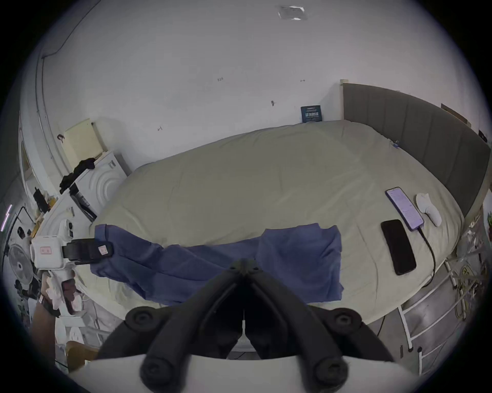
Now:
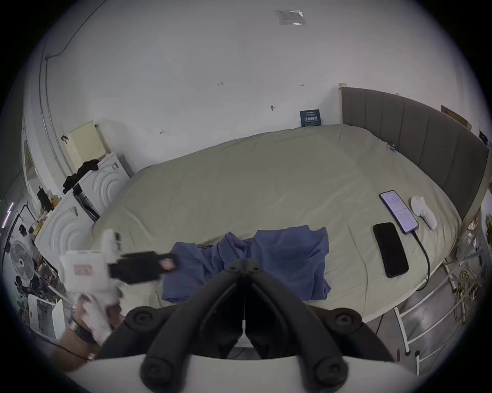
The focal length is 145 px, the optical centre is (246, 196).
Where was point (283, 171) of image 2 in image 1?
[287, 167]
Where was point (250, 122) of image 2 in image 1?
[250, 118]
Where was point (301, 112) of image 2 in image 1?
[302, 108]
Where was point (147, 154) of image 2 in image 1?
[144, 151]
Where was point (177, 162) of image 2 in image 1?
[176, 159]
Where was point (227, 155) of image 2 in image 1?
[228, 151]
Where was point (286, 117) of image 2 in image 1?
[286, 112]
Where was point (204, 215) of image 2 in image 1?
[205, 214]
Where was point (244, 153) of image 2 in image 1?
[245, 149]
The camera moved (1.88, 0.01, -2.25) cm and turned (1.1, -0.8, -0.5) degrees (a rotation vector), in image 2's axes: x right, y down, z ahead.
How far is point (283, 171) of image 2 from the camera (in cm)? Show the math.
In image 1: (287, 167)
Lens distortion: small
Corrected for the turn = (287, 167) rotated by (-1.1, 0.8, 0.5) degrees = (289, 170)
Disparity in x = 289 - 283 = 6 px, too small to triangulate
Estimated depth ~ 56.5 cm
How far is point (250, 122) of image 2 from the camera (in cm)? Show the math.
In image 1: (250, 118)
Lens distortion: too large to triangulate
Estimated depth ~ 106.7 cm
